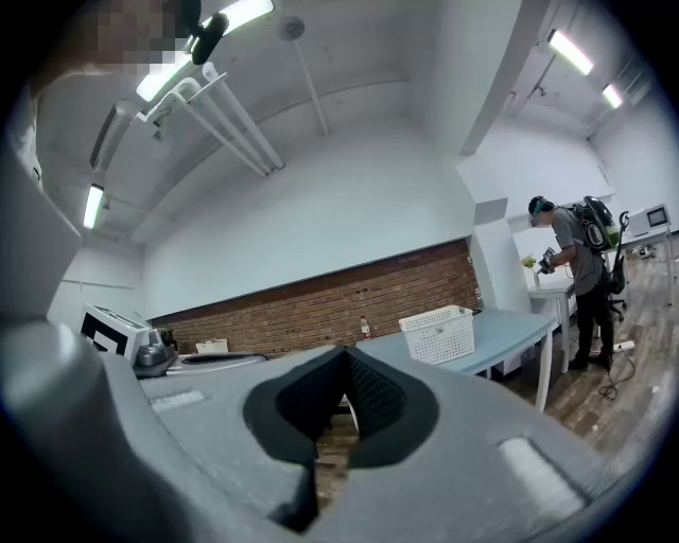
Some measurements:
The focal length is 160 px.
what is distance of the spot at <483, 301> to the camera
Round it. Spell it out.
One hundred twenty-one centimetres.

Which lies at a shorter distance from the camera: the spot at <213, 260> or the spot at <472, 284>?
The spot at <472, 284>.

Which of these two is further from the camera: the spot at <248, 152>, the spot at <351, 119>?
The spot at <351, 119>.

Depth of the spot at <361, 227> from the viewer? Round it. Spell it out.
One hundred forty centimetres.

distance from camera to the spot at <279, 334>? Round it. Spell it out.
One hundred fifty-four centimetres.

